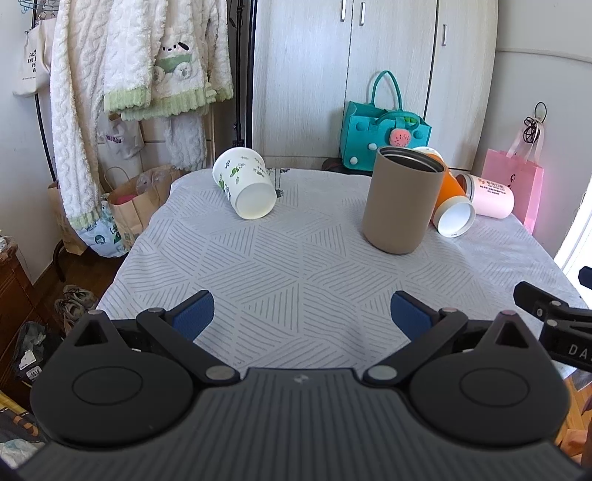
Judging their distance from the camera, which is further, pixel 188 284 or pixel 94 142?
pixel 94 142

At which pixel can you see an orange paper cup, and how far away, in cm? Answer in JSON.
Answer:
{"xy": [449, 207], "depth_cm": 29.7}

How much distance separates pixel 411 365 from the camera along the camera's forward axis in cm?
6.1

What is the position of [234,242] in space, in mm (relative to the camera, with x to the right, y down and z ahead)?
(-67, 15, 284)

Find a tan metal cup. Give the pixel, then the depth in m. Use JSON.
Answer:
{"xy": [402, 201], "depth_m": 0.248}

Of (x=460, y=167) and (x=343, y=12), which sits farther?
(x=460, y=167)

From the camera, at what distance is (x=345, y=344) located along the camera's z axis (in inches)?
7.50

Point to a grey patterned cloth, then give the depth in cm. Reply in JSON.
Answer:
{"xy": [296, 259], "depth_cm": 27.0}

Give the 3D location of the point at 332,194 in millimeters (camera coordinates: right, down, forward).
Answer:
(48, -48, 389)

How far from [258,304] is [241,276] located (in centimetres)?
3.7

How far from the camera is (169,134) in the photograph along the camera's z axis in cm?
86.7

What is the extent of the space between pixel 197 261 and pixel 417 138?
0.806 metres

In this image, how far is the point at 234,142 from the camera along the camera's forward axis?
4.000 ft

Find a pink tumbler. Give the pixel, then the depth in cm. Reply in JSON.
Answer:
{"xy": [488, 195], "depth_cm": 35.4}

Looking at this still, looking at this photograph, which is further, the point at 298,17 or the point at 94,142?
the point at 298,17

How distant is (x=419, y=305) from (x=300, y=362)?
103 mm

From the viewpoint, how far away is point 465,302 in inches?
9.07

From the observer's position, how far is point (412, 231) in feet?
0.874

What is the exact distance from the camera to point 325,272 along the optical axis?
25.6cm

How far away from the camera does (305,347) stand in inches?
7.35

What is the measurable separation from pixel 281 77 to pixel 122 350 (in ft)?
3.195
